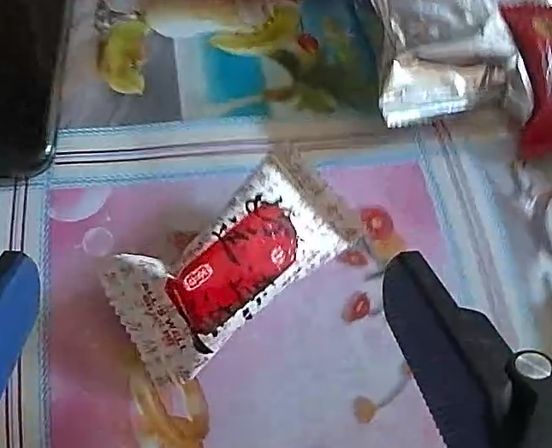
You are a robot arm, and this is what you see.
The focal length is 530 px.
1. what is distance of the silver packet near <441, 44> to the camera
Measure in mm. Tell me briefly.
About 181 mm from the camera.
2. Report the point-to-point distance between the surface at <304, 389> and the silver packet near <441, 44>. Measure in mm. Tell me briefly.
roughly 129 mm
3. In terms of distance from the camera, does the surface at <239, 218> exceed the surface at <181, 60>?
nope
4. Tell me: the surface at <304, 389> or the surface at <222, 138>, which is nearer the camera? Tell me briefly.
The surface at <304, 389>, I think.
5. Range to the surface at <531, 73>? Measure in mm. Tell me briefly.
The surface at <531, 73> sits about 185 mm away.
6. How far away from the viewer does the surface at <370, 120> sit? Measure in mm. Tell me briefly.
About 188 mm.
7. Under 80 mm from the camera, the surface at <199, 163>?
nope
